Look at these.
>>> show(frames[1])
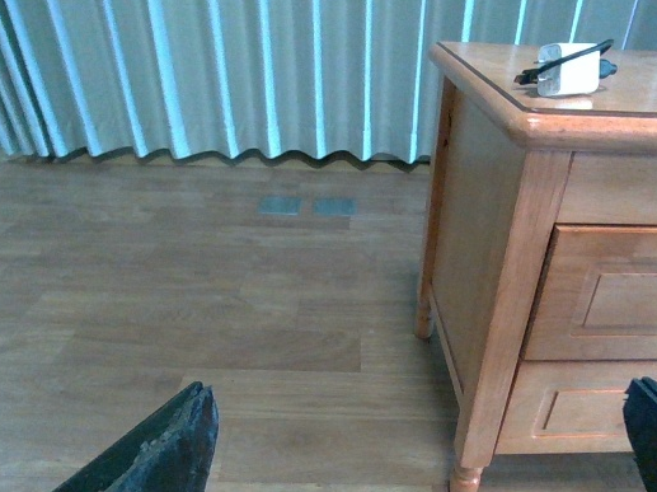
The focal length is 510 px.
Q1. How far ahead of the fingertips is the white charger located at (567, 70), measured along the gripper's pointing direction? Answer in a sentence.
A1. Projected onto the approach axis, the distance from the fingertips to the white charger located at (567, 70) comes to 13.7 inches.

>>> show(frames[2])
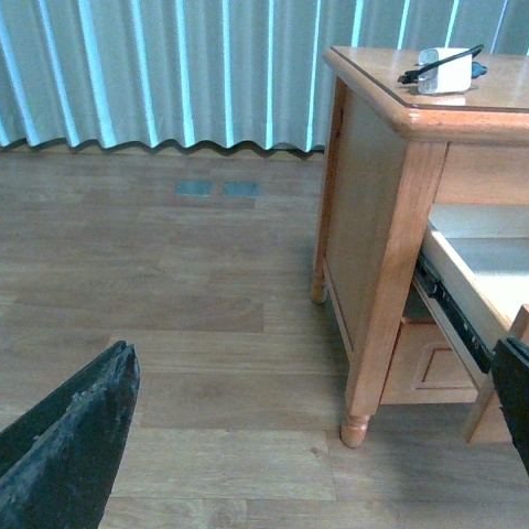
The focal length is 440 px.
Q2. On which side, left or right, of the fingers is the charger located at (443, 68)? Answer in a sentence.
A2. With respect to the fingers, the charger located at (443, 68) is located on the right.

